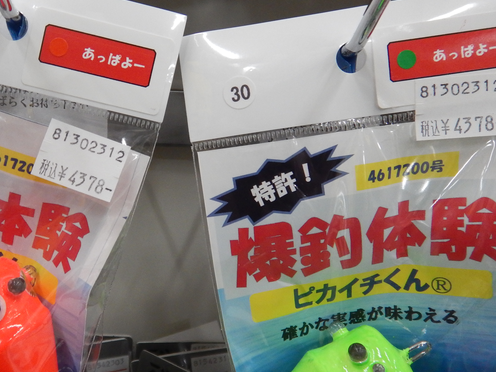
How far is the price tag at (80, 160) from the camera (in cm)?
14.7
